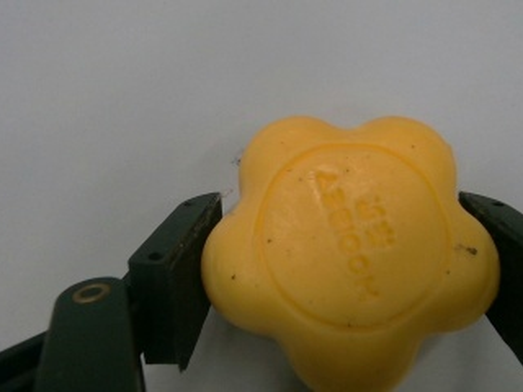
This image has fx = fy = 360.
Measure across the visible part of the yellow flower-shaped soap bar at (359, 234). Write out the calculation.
Real span ≈ 5.1 cm
Endpoints: (262, 332), (449, 145)
Apparent span = √((449 − 262)² + (332 − 145)²) = 264 px
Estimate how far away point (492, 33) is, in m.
0.128
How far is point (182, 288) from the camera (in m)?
0.069
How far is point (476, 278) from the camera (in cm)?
6.5
